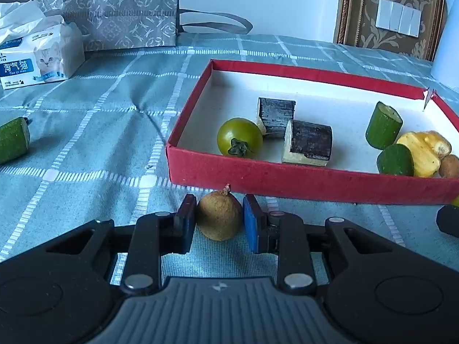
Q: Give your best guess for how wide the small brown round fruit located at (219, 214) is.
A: 24 mm
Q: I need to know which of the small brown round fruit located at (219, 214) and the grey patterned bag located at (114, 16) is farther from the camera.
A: The grey patterned bag
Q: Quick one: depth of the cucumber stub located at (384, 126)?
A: 226 mm
